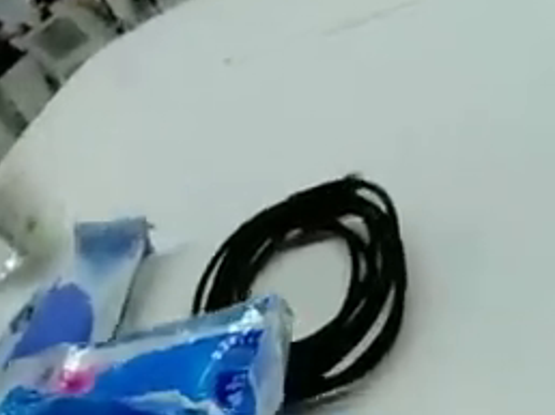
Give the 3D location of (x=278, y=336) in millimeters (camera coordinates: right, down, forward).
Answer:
(1, 41, 141)

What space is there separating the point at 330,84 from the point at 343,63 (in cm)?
3.6

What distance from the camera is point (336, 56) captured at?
40.5cm

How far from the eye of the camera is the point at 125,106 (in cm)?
58.5

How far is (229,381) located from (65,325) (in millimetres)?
186

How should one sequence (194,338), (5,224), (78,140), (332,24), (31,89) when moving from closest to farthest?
1. (194,338)
2. (5,224)
3. (332,24)
4. (78,140)
5. (31,89)

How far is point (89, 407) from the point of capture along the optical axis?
141mm

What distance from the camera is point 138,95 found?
23.37 inches

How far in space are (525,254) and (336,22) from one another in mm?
370

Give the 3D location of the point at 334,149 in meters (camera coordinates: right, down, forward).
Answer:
(0.038, -0.039, 0.301)

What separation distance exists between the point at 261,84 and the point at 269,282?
250mm

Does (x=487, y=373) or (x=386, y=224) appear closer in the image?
(x=487, y=373)

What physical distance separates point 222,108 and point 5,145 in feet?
13.189

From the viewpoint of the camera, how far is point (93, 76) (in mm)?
858

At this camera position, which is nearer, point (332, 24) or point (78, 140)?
point (332, 24)

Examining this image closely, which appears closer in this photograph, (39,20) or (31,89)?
(39,20)

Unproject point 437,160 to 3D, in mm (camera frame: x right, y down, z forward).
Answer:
(92, -28, 250)

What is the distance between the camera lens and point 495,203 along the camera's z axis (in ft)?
0.688

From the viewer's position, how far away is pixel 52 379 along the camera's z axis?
6.17 inches

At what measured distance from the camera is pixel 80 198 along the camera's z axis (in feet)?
1.423

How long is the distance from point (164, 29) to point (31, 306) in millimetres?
721

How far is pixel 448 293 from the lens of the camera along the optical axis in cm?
18.7

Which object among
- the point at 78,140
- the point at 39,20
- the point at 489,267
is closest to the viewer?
the point at 489,267
